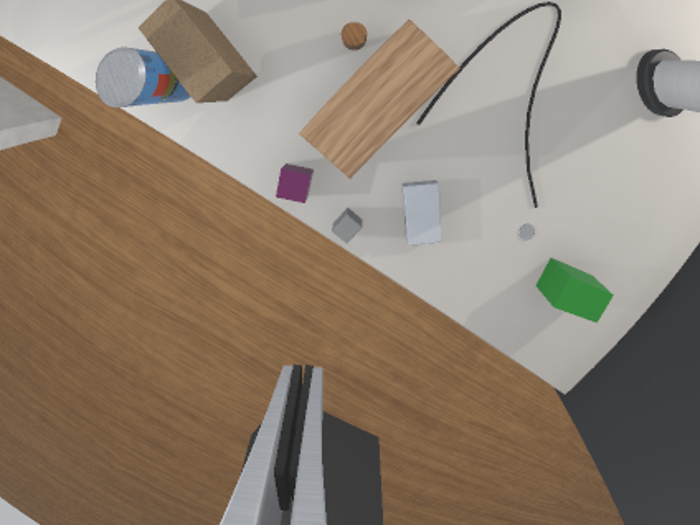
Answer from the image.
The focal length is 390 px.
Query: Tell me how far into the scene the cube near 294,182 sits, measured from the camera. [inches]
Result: 15.9
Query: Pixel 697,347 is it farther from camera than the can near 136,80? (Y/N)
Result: Y
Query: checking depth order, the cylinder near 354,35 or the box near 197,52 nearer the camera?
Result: box
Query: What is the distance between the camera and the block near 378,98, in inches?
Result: 12.9
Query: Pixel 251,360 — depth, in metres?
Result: 1.400
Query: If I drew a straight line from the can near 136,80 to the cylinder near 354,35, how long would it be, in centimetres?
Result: 20.4
